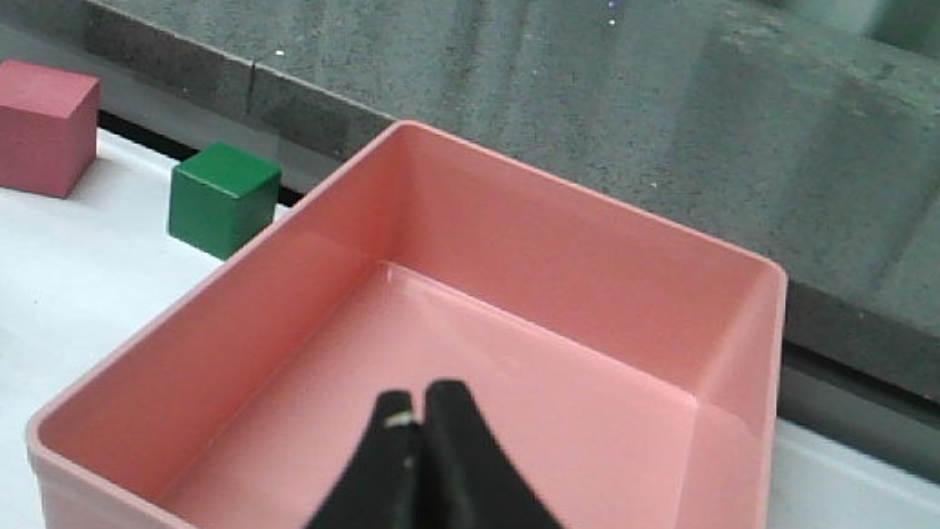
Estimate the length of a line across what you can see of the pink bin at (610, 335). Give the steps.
Physical size ≈ 29.5 cm
Edge pixels: (64, 394), (775, 392)
Size in the image = √((775 - 64)² + (394 - 392)²) = 711 px
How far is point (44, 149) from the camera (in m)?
0.555
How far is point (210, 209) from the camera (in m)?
0.542
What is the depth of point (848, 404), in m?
0.536
